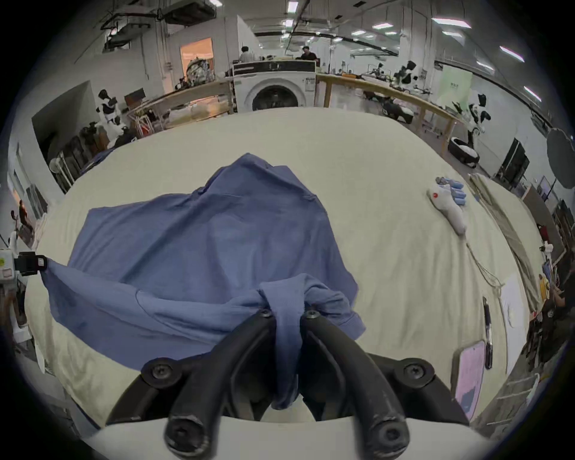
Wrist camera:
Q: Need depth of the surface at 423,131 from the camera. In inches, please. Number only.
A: 103.5
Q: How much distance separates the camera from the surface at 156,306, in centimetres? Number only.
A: 12.3
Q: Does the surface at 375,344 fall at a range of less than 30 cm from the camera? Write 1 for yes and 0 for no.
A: 1
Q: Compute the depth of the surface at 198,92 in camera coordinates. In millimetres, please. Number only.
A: 962
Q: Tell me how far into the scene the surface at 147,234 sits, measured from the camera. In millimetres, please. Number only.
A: 192
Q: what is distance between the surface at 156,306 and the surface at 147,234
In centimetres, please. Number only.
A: 12.2
